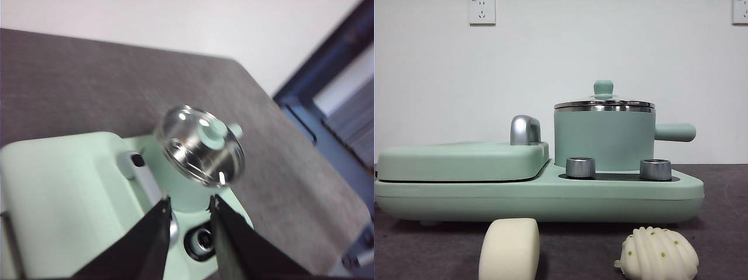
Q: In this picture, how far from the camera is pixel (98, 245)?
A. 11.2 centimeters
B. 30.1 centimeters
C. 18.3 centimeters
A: B
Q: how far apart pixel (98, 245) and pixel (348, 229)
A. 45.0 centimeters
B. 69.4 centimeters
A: B
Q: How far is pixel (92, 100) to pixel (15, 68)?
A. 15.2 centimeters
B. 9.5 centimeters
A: A
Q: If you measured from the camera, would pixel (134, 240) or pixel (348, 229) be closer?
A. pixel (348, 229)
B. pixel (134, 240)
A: B
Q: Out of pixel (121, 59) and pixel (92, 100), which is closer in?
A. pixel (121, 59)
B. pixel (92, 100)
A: B
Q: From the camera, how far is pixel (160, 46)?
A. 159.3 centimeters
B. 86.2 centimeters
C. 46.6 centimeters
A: B
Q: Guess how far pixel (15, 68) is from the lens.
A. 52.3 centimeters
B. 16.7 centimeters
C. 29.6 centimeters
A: A
